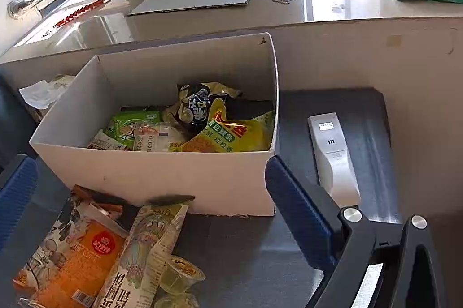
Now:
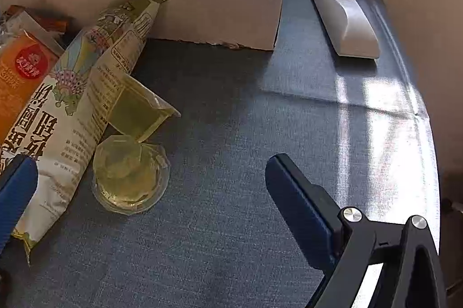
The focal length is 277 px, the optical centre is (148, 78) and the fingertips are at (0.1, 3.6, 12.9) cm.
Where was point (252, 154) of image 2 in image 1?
[254, 295]
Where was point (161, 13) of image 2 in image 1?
[190, 206]
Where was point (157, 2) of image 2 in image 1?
[186, 204]
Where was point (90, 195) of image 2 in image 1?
out of view
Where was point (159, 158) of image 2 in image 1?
[192, 301]
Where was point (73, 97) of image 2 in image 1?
[138, 278]
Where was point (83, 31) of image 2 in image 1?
[138, 235]
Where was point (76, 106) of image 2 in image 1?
[140, 282]
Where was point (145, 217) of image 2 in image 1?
out of view
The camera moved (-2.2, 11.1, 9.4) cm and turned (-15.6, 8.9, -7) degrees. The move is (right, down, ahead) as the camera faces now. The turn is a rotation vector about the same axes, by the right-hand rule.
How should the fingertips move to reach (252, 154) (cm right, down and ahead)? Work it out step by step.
Same point in image 1: (254, 295)
Lens distortion: too large to triangulate
Depth ≈ 15.8 cm
Right of the camera ≈ 6.4 cm
Down from the camera ≈ 4.8 cm
From the fingertips = (right, down, depth) - fingertips = (6.4, 4.8, 15.8) - (0.1, 3.6, 12.9) = (6.3, 1.2, 2.9) cm
If I closed now, would that point be between the fingertips? no
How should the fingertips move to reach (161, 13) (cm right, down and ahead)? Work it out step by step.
Same point in image 1: (190, 206)
Lens distortion: too large to triangulate
Depth ≈ 21.5 cm
Right of the camera = (x - centre x) * depth / focal length = (161 - 148) * 21.5 / 277 = 1.0 cm
Down from the camera = (y - centre y) * depth / focal length = (13 - 78) * 21.5 / 277 = -5.0 cm
From the fingertips = (right, down, depth) - fingertips = (1.0, -5.0, 21.5) - (0.1, 3.6, 12.9) = (0.9, -8.6, 8.6) cm
If I closed now, would that point be between the fingertips? no
